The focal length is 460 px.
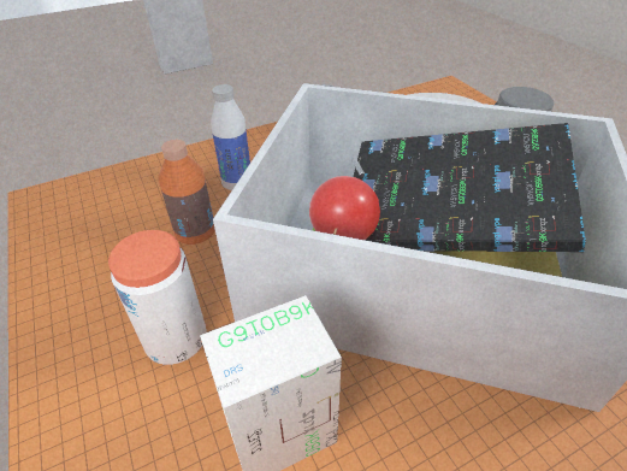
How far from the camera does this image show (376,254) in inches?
16.15

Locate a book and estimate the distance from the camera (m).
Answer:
(477, 190), 0.505 m

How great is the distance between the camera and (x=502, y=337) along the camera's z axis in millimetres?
439

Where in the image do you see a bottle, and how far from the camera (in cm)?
(229, 136), 67.6 cm

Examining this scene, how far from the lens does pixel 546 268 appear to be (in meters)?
0.54

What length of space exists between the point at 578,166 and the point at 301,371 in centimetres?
48.8

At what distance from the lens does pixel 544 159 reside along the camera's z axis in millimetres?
502

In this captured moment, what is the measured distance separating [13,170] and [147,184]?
195.7 cm

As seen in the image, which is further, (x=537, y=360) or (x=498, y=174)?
(x=498, y=174)

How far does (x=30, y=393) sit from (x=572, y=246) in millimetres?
577

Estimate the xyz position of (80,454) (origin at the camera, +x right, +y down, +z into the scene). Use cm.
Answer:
(-22.7, 21.2, 45.4)

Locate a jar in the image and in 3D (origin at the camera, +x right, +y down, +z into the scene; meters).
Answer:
[158,295], at (-0.147, 0.057, 0.437)

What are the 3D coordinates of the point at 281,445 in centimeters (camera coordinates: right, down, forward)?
(-2.8, 18.1, 40.5)

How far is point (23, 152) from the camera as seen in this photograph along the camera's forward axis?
2388 millimetres

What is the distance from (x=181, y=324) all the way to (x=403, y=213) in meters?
0.27

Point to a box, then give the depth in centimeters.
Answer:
(277, 386), 33.7 centimeters

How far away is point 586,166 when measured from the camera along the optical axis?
596 mm

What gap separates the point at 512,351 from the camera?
1.470 ft

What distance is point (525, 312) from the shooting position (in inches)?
16.05

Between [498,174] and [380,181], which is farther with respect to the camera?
[380,181]
